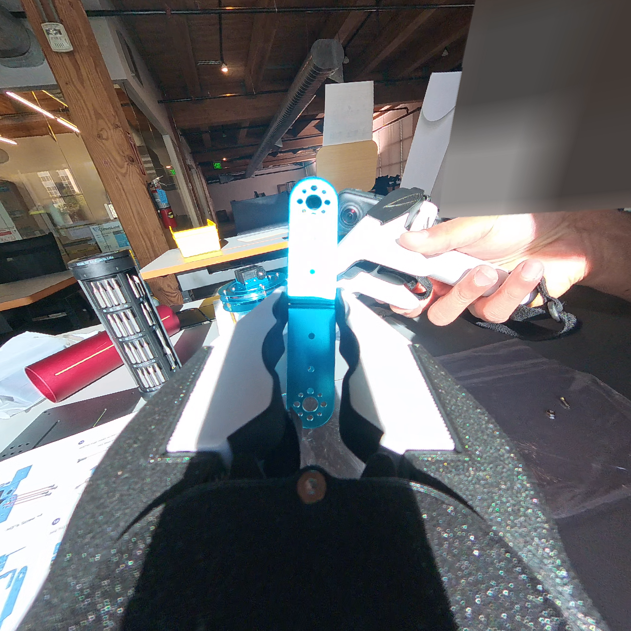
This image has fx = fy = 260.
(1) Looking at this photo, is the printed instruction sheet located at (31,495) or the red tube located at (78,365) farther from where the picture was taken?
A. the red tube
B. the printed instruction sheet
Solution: A
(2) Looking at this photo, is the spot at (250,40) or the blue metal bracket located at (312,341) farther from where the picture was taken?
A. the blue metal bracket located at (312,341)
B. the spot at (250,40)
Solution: B
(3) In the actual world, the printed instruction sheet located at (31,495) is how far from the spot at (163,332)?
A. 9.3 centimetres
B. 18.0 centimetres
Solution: B
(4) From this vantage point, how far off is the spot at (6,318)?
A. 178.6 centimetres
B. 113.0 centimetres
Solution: B
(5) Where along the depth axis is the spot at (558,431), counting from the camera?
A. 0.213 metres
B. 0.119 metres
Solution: A
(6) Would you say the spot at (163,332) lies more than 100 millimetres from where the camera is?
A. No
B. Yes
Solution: B
